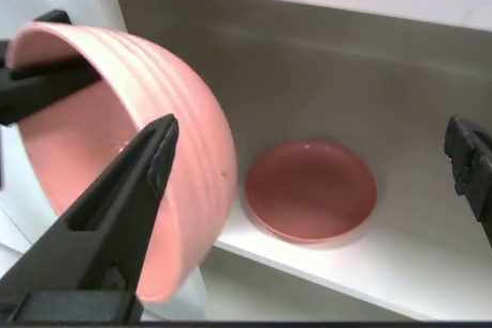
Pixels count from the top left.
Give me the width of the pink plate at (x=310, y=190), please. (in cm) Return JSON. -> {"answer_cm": 16.0}
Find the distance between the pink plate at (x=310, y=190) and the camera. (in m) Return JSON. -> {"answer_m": 0.431}
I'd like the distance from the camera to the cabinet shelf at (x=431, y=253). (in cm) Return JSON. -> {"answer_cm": 36.6}
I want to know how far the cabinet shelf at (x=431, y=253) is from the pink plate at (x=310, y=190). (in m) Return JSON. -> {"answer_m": 0.149}
